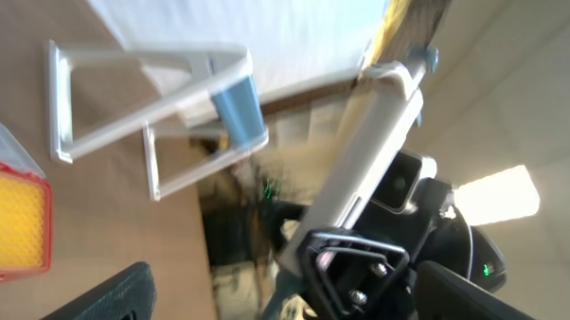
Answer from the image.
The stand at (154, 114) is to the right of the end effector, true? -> Nope.
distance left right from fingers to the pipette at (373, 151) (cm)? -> 5.5 cm to the right.
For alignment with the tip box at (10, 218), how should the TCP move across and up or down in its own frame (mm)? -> 224 mm to the left and 73 mm down.
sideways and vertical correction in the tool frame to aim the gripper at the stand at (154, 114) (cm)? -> 18.4 cm to the left and 4.6 cm down.
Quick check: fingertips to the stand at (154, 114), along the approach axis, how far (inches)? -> 12.4 in.
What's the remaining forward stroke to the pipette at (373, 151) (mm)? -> 117 mm.
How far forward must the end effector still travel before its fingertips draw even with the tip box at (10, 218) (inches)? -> 4.6 in.
